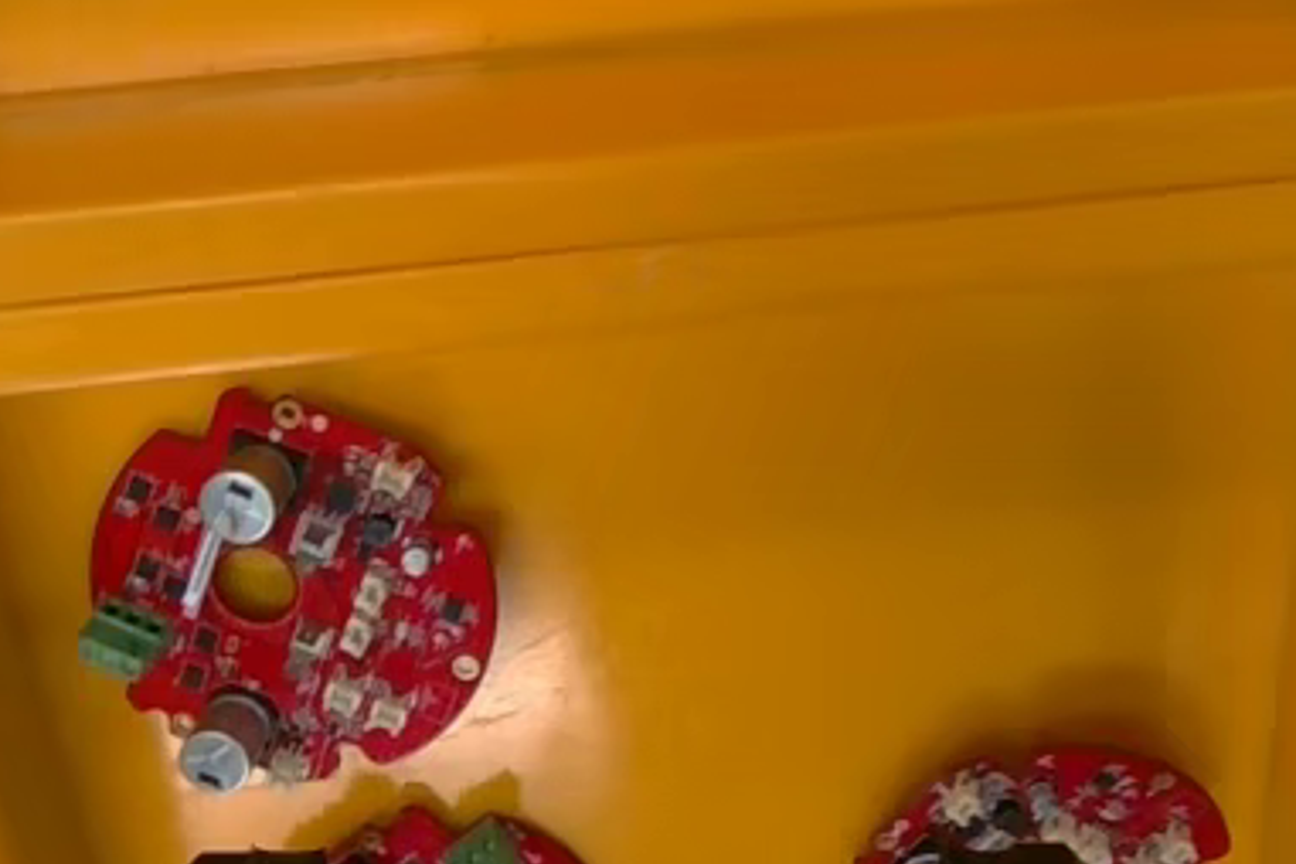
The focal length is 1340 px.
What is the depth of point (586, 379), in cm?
29.1
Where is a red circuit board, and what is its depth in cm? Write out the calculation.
Pixel: (355, 644)
Edges: (111, 497), (476, 679)
Span in the image = √((476 − 111)² + (679 − 497)²) = 408 px
Physical span ≈ 8.9 cm
Depth = focal length × physical span ÷ span in the image = 1340 × 8.9 ÷ 408 = 29.2 cm
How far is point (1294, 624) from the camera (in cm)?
32.8
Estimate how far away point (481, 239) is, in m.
0.212
